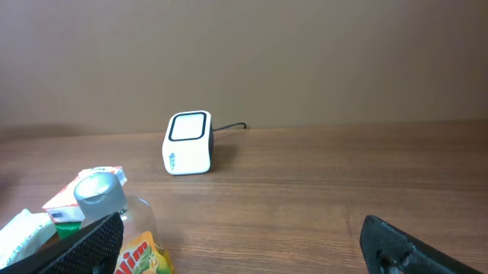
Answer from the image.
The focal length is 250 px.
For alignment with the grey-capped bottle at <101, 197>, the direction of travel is left.
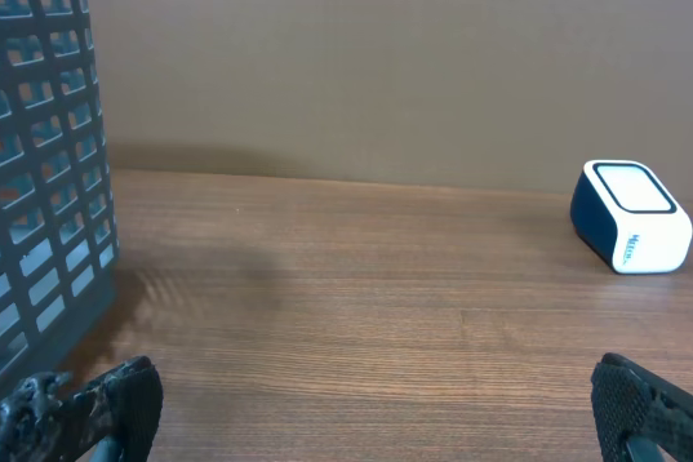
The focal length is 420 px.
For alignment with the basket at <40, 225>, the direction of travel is left.
